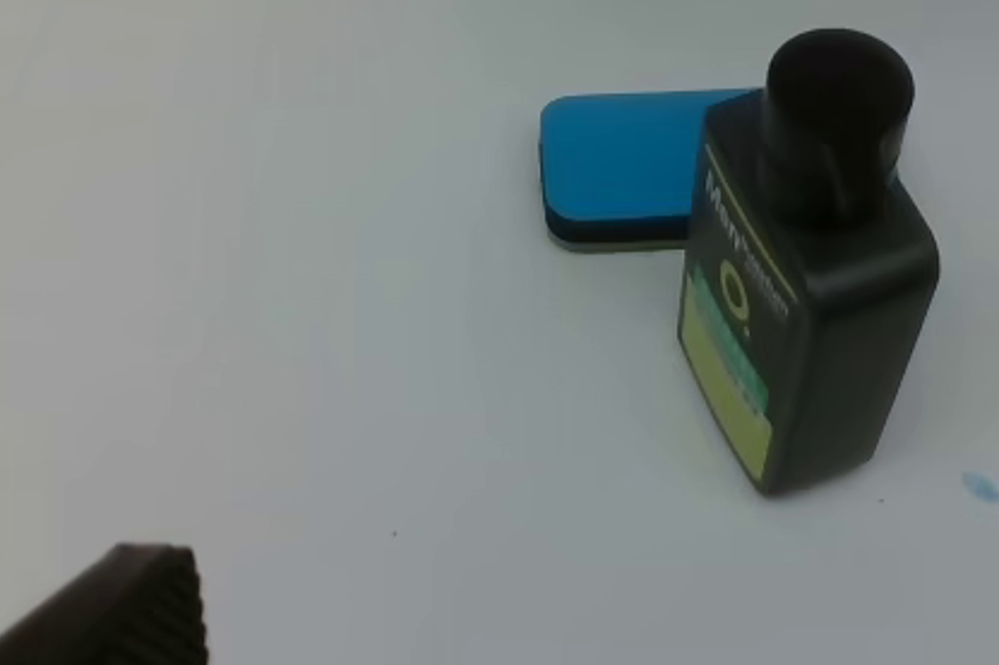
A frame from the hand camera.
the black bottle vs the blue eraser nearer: black bottle
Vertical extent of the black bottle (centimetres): 13.7
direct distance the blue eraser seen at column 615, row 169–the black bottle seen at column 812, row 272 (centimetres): 13.2
